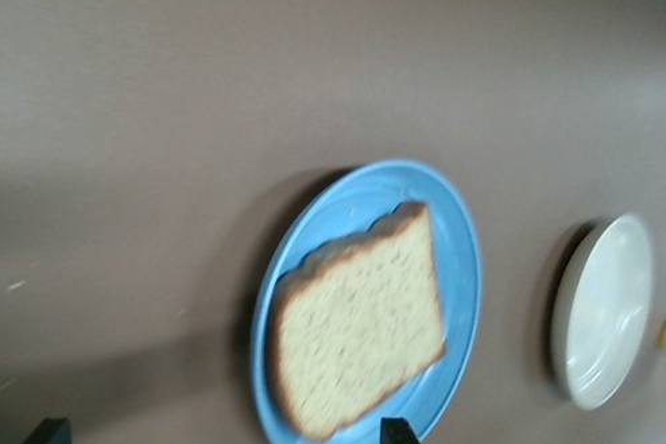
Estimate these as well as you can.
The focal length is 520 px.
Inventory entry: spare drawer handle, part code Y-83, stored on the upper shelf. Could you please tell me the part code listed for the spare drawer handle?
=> The part code listed for the spare drawer handle is Y-83.
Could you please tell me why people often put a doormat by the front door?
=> People use a doormat so that shoes can be wiped clean before coming indoors.
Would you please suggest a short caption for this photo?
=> Bread on a blue plate
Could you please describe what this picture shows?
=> A slice of bread rests on a blue plate on a brownish-grey surface, with an empty white dish to the right and two dark gripper tips at the bottom edge.
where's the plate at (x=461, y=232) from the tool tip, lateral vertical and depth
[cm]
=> Approximately 15.2 centimeters to the right, 4.3 centimeters up and 20.9 centimeters forward.
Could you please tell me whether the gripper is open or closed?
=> It appears open.
